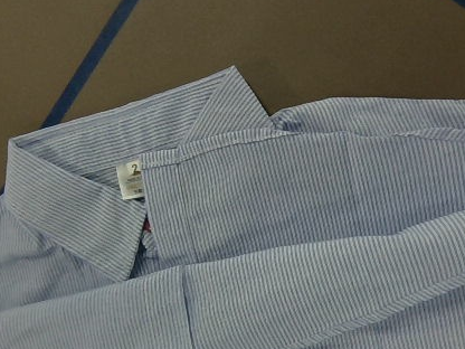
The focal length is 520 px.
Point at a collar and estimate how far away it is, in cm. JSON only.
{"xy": [78, 211], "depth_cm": 33.9}
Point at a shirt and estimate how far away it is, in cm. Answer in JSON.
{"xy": [347, 324], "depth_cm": 28.9}
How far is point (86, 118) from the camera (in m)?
0.339
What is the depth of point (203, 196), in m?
0.323
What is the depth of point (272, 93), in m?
0.322
